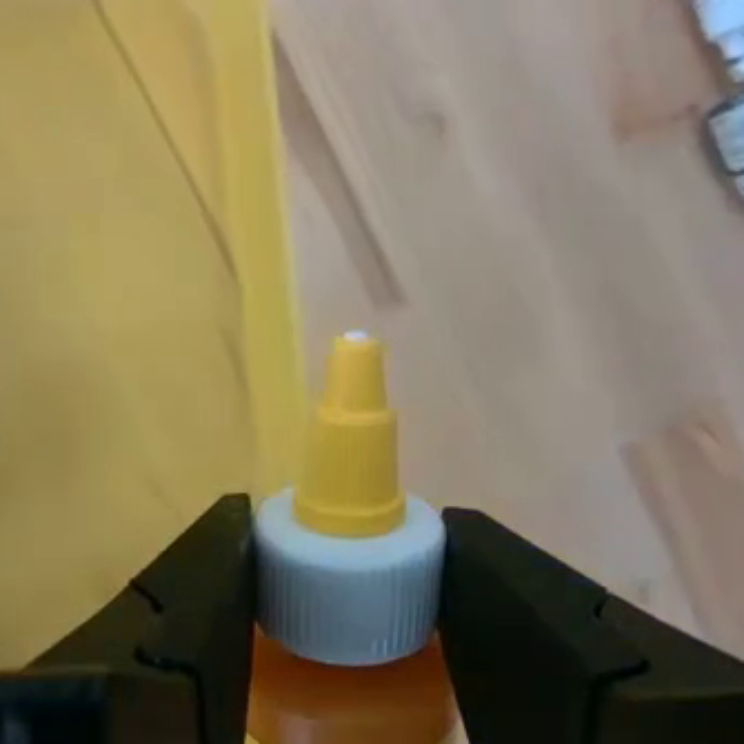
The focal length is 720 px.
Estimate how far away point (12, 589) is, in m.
0.223
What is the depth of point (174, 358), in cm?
22.4
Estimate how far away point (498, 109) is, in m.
0.232
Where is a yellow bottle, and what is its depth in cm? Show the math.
Pixel: (354, 702)
Edges: (260, 565), (440, 565)
Span in the image = 440 - 260 = 180 px
Physical span ~ 2.3 cm
Depth = focal length * physical span / span in the image = 720 * 2.3 / 180 = 9.2 cm
